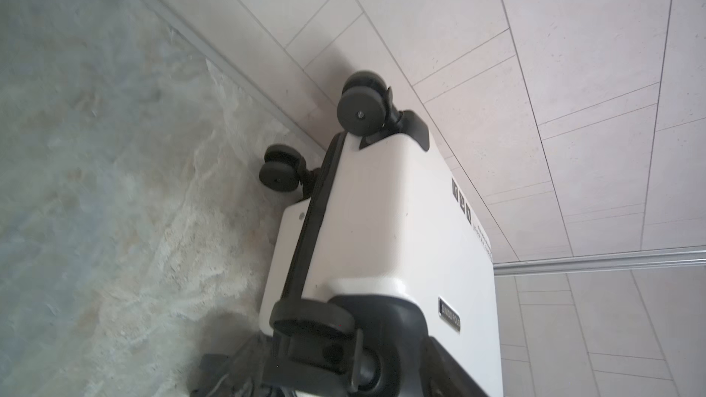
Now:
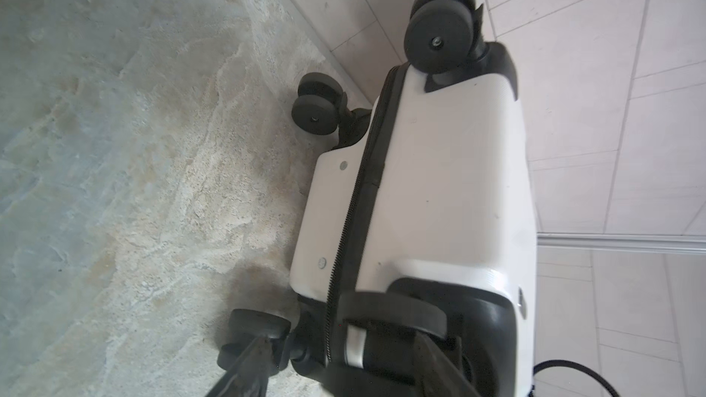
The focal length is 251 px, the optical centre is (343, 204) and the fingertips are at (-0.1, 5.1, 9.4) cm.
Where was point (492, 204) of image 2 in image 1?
[392, 228]
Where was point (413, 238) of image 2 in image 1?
[340, 261]
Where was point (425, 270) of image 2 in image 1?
[348, 286]
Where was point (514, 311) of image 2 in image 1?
[422, 313]
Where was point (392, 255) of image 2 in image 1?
[325, 277]
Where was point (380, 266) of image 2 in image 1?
[317, 288]
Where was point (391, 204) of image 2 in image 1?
[329, 237]
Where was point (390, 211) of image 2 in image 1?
[327, 243]
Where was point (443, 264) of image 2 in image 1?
[359, 278]
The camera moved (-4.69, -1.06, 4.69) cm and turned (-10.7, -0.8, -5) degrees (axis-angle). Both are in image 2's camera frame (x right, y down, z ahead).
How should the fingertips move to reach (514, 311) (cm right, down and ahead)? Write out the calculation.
Match in image 1: (422, 313)
Lens distortion: small
With the camera's turn undone = (422, 313) rotated by (10.7, 0.8, 5) degrees = (414, 267)
Shift in x = 414 − 514 = -100 px
Pixels from centre = 414 − 343 = 71 px
Depth = (focal length × move right − pixels from centre × move ahead) / shift = (251 × (-4.69) − 71 × 4.69) / (-100) = (-1177.19 − 332.99) / (-100) = -1510.18 / (-100) = 15.1 cm
Right of the camera ≈ 10.4 cm
Down from the camera ≈ 6.0 cm
From the fingertips = (right, down, depth) − fingertips = (10.4, 6.0, 15.1) − (-0.1, 5.1, 9.4) = (10.5, 0.9, 5.7) cm
Between the fingers? no
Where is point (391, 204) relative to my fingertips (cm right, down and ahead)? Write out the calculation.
Match in image 1: (329, 237)
Lens distortion: small
With the camera's turn undone = (329, 237) rotated by (10.7, 0.8, 5) degrees = (332, 189)
Shift in x = 332 − 391 = -59 px
Pixels from centre = 332 − 343 = -11 px
Depth = (focal length × move right − pixels from centre × move ahead) / shift = (251 × (-4.69) − (-11) × 4.69) / (-59) = (-1177.19 − (-51.59)) / (-59) = -1125.6 / (-59) = 19.1 cm
Right of the camera = (x − centre x) × depth / focal length = (391 − 343) × 19.1 / 251 = 3.7 cm
Down from the camera = (y − centre y) × depth / focal length = (204 − 204) × 19.1 / 251 = 0.0 cm
From the fingertips = (right, down, depth) − fingertips = (3.7, 0.0, 19.1) − (-0.1, 5.1, 9.4) = (3.8, -5.1, 9.7) cm
Between the fingers? no
